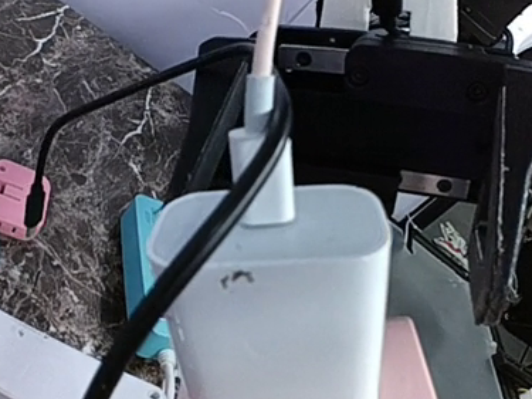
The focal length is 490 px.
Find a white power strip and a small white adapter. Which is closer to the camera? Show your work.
White power strip: pixel (17, 371), depth ≈ 23.7 cm
Small white adapter: pixel (280, 321), depth ≈ 7.9 cm
Compare the depths: 7.9 < 23.7
Closer to the camera: small white adapter
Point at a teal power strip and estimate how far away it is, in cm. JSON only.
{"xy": [138, 222], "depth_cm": 41.0}
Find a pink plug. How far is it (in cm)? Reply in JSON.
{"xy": [9, 182], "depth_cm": 34.8}
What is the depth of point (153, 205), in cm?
43.4
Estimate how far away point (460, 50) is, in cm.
15.0
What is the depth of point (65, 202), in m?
0.403
